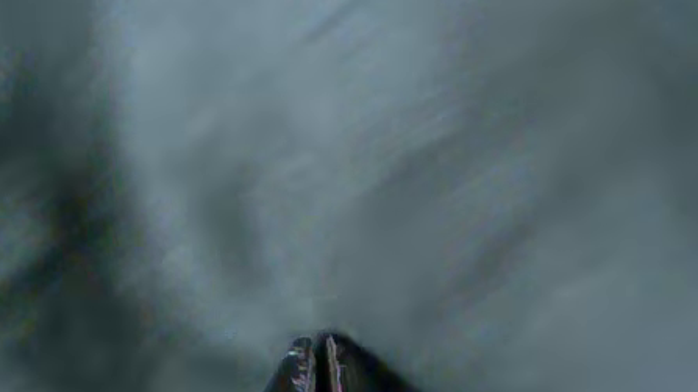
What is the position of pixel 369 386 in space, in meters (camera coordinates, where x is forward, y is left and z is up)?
(0.073, -0.003, -0.027)

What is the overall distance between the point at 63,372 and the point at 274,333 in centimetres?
5.0

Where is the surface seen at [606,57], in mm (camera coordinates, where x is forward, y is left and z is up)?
(92, -47, 25)

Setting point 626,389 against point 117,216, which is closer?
point 626,389

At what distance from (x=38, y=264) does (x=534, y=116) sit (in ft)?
0.367

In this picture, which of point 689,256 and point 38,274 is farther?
point 38,274

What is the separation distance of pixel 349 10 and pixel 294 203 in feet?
0.133

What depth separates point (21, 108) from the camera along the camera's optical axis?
11.7cm

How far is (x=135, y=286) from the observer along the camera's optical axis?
11.0cm

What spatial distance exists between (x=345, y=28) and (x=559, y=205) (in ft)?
0.175

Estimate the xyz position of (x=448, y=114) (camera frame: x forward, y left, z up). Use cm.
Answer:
(9.7, -1.9, 1.6)

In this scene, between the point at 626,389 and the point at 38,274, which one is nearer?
the point at 626,389

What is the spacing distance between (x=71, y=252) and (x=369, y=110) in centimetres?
7.5

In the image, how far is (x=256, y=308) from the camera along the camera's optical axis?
0.341 feet

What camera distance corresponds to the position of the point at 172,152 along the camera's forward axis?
10.8cm

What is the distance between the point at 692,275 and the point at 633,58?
0.040 meters

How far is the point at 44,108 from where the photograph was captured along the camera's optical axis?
0.116m

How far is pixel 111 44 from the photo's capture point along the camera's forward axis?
0.111 m

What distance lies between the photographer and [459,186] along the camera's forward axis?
9.7 centimetres

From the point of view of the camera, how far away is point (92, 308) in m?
0.111

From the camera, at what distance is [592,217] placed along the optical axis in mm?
93
